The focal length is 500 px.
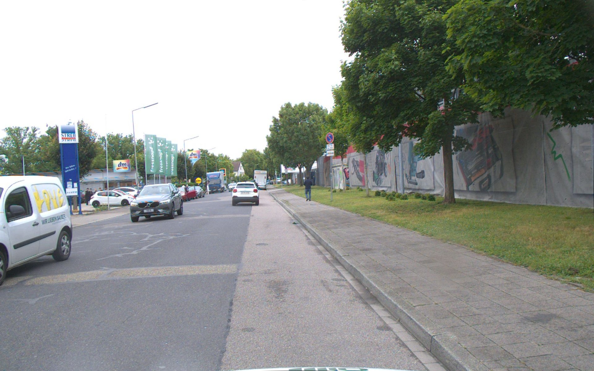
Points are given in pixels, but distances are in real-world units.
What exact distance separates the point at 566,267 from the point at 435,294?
1.92 meters

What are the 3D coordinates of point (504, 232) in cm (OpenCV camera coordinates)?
(402, 96, 990)

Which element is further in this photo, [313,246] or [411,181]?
[411,181]

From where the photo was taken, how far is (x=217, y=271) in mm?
8649

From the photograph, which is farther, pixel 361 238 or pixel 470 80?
pixel 361 238

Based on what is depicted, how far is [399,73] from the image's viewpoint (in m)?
15.7

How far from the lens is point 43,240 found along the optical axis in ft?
31.8

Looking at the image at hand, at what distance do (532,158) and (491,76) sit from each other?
842 centimetres

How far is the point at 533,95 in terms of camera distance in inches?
350

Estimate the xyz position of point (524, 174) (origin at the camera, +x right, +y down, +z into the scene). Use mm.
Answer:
(7544, -247, 16942)

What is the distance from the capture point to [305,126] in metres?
58.8

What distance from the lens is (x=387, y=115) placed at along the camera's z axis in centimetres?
1778

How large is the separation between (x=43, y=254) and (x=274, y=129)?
174ft

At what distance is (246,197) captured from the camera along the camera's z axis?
107 feet

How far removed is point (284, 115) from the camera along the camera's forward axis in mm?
62203

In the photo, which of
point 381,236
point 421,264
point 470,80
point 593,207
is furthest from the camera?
point 593,207

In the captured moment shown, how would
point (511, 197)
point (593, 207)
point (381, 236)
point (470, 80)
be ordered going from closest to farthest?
point (470, 80) → point (381, 236) → point (593, 207) → point (511, 197)

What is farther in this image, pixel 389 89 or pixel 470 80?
pixel 389 89

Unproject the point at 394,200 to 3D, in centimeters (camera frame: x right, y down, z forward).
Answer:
(432, 78, 2318)

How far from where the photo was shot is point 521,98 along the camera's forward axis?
29.5ft

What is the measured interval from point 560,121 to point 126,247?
10194 millimetres

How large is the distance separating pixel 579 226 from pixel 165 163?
169 feet

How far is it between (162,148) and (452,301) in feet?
177
